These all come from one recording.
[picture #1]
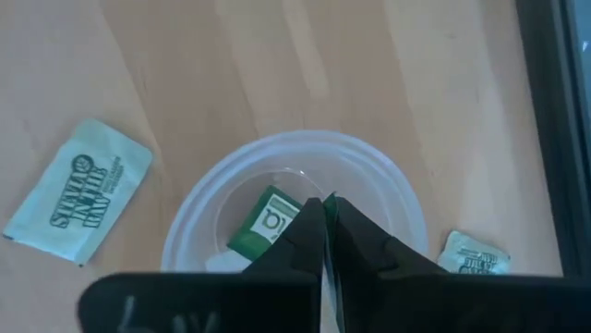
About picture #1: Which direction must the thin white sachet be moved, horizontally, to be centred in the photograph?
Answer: right
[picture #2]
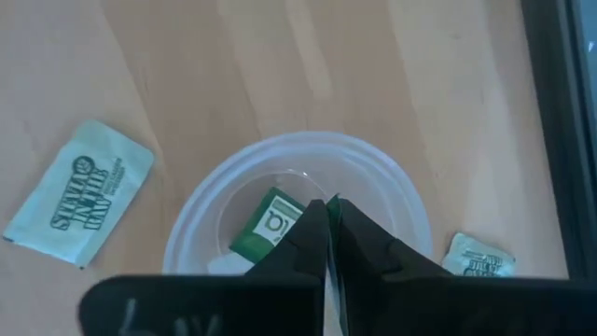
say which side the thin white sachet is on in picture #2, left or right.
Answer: left
